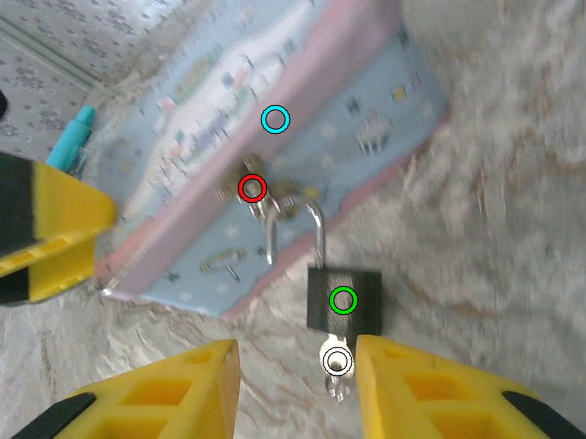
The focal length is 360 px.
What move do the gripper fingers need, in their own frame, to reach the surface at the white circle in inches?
right: 0.7 inches, then down: 1.8 inches, then forward: 1.6 inches

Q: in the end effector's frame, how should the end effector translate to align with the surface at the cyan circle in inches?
left: 0.3 inches, then up: 2.0 inches

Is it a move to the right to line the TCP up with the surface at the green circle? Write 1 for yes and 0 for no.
1

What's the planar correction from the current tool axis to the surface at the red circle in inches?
left: 0.7 inches, then up: 0.9 inches

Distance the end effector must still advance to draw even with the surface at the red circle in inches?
2.5 inches

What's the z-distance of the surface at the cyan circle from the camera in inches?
5.1 inches

